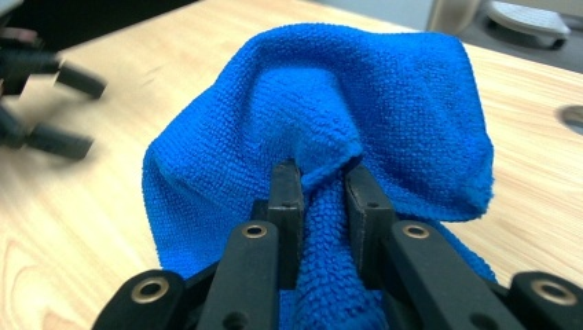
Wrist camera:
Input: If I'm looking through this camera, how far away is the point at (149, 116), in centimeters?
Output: 29.9
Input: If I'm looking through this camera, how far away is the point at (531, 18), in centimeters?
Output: 146.0
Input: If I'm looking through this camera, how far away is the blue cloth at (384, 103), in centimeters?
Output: 10.3
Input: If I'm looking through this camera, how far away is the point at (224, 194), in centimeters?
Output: 11.1
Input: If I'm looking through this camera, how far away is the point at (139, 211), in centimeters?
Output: 22.1
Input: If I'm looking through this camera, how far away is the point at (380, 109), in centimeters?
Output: 10.5
